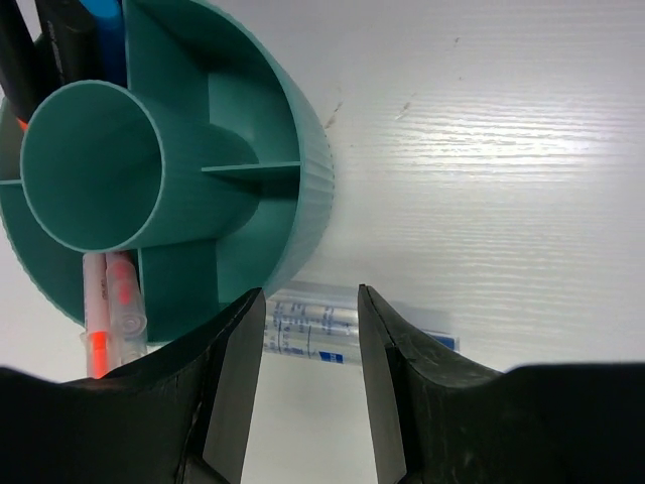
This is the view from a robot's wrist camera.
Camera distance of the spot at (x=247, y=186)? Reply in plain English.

The estimated depth of the spot at (x=247, y=186) from the camera is 219 millimeters.

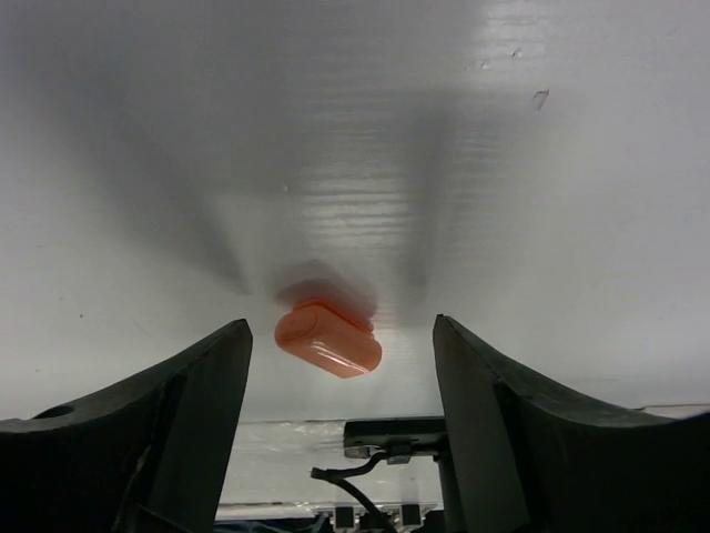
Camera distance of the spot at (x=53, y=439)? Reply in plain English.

The estimated depth of the spot at (x=53, y=439) from the camera is 53 millimeters.

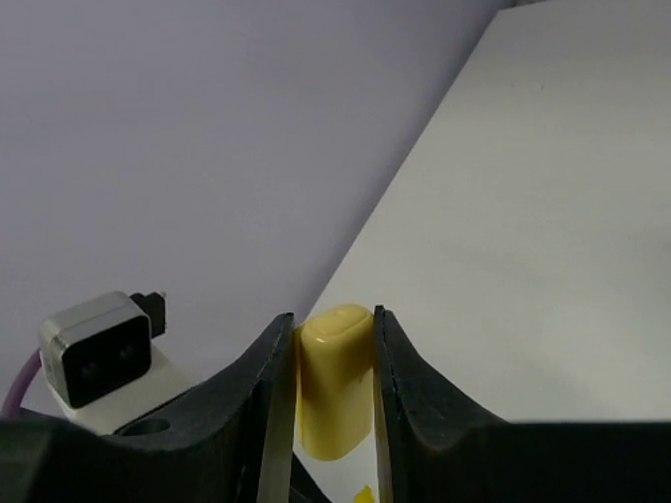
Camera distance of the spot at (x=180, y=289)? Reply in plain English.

The estimated depth of the spot at (x=180, y=289) from the camera is 695 millimeters.

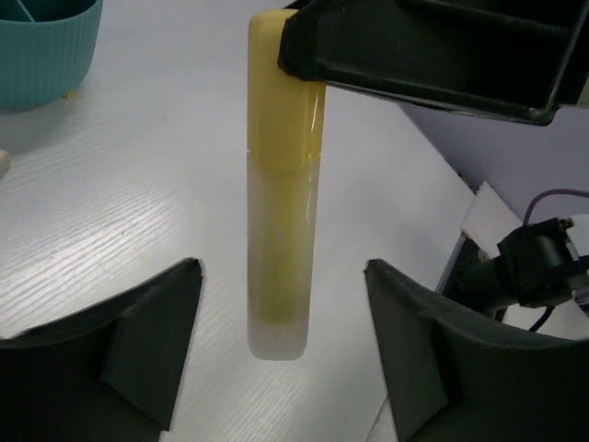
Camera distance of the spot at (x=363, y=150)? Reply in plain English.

The estimated depth of the spot at (x=363, y=150) from the camera is 520 millimeters.

